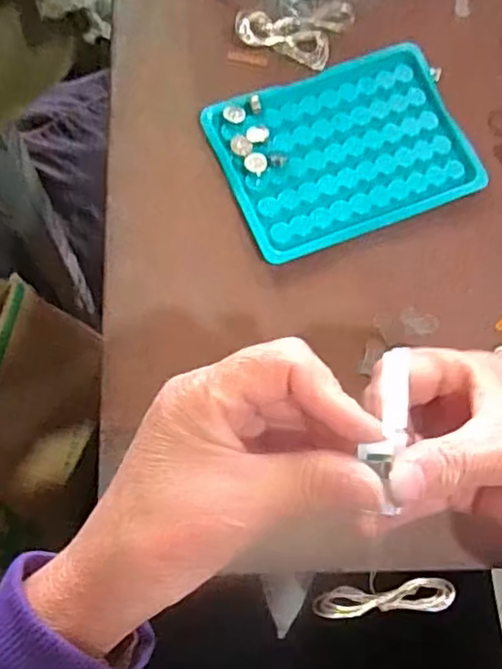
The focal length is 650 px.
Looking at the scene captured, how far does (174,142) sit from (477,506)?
0.786 feet

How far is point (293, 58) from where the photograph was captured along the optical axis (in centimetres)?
39.0

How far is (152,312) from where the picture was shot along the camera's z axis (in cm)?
33.0

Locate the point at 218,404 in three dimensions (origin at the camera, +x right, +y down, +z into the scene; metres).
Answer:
(-0.011, 0.023, 0.210)

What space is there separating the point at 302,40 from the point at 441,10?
0.09 m

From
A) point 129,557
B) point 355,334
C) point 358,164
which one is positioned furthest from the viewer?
point 358,164

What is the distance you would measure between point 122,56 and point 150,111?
0.04 metres

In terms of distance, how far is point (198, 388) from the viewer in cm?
21.3

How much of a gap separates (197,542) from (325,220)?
19.9cm

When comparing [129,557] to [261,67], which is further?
[261,67]

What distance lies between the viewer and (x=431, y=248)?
35.3 centimetres

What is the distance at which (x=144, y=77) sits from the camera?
0.38 metres

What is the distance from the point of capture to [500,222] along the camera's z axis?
36.4 cm

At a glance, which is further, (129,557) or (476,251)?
(476,251)

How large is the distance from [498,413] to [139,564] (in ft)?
0.45

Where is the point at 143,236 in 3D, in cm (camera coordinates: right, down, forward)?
(-5.4, -4.7, 34.2)

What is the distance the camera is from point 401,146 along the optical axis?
0.37 meters

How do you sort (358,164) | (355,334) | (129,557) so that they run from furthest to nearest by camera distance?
1. (358,164)
2. (355,334)
3. (129,557)

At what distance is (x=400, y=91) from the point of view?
1.260 ft

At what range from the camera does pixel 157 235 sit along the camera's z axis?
342mm

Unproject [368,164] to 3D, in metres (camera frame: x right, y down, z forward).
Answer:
(0.063, -0.089, 0.367)

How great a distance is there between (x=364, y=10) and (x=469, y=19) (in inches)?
2.45

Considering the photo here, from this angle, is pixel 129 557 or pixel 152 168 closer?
pixel 129 557
